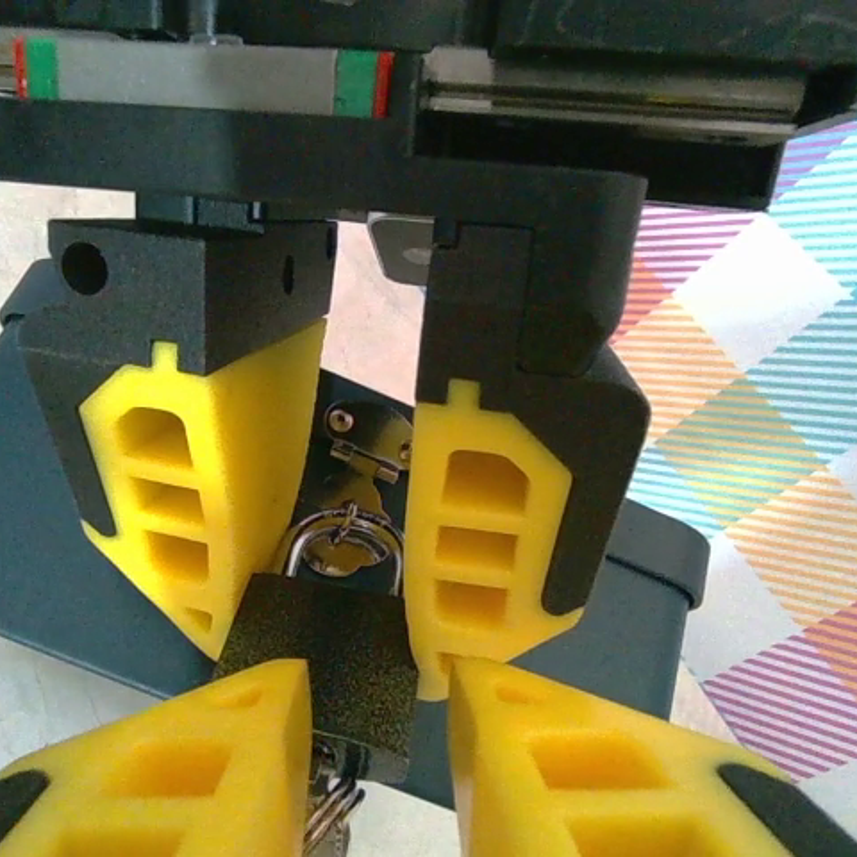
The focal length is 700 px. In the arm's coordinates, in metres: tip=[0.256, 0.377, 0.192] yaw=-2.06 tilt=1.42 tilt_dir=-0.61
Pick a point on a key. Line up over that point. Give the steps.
Key: at (331, 813)
Where the gripper would land: (327, 734)
Error right in the image ≈ 0.006 m
Error up in the image ≈ -0.007 m
Image right, in the arm's axes = (cos(yaw), sin(yaw)) = (cos(-2.06), sin(-2.06)) = (-0.470, -0.883)
Image up, in the arm's axes = (-sin(yaw), cos(yaw)) = (0.883, -0.470)
Move = error right × image right + error up × image up = 0.006 × (-0.470, -0.883) + (-0.007) × (0.883, -0.470) = (-0.009, -0.002) m
New position = tip + move = (0.256, 0.377) + (-0.009, -0.002) = (0.247, 0.375) m
Length of the move = √((-0.009)² + (-0.002)²) = 0.009 m
Lined up before the move (within 0.02 m)? 0.009 < 0.02, so yes
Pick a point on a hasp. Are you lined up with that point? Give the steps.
Hasp: at (365, 438)
Where the gripper would land: (327, 734)
Error right in the image ≈ 0.002 m
Error up in the image ≈ 0.063 m
Image right, in the arm's axes = (cos(yaw), sin(yaw)) = (cos(-2.06), sin(-2.06)) = (-0.470, -0.883)
Image up, in the arm's axes = (-sin(yaw), cos(yaw)) = (0.883, -0.470)
Move = error right × image right + error up × image up = 0.002 × (-0.470, -0.883) + 0.063 × (0.883, -0.470) = (0.055, -0.031) m
New position = tip + move = (0.256, 0.377) + (0.055, -0.031) = (0.311, 0.346) m
Length of the move = √(0.055² + (-0.031)²) = 0.063 m
Lined up (within 0.02 m)? 0.063 ≥ 0.02, so no
